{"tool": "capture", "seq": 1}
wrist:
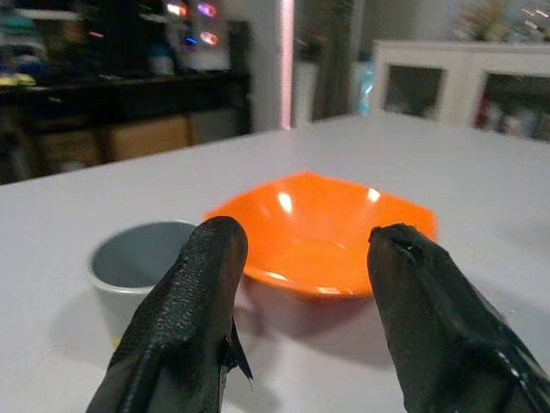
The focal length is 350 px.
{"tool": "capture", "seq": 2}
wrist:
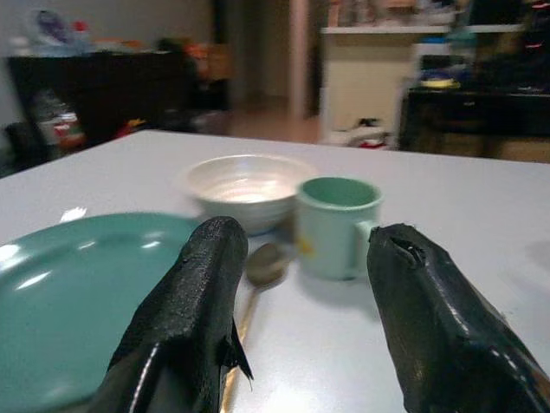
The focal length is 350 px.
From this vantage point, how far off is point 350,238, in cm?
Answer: Approx. 31.4 cm
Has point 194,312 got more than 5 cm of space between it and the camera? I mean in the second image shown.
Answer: Yes
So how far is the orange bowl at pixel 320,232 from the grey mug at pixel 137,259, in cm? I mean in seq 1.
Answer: Approx. 18.7 cm
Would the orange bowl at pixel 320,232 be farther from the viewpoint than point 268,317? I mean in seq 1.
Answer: Yes
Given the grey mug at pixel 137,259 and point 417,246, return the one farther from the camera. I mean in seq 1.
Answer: The grey mug at pixel 137,259
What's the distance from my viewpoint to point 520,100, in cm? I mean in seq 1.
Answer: Approx. 95.9 cm
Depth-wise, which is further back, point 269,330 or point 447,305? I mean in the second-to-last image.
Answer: Point 269,330
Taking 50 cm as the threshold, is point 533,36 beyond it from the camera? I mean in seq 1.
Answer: Yes
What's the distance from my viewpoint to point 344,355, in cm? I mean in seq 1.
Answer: Approx. 25.1 cm
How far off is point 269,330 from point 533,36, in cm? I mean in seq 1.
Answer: Approx. 144.6 cm
